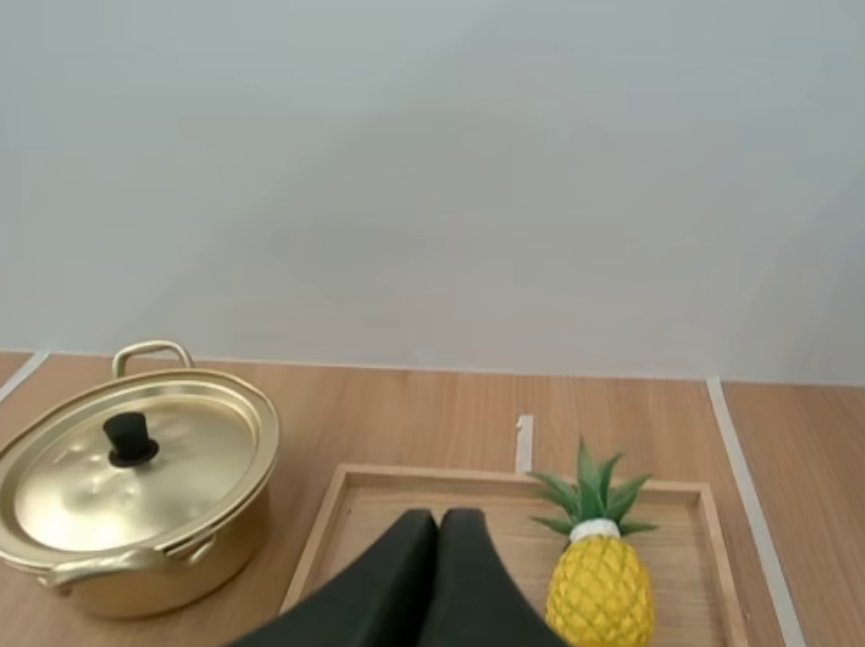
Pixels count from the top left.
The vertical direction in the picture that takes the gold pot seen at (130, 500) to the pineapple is down.
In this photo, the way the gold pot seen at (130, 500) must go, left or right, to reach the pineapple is right.
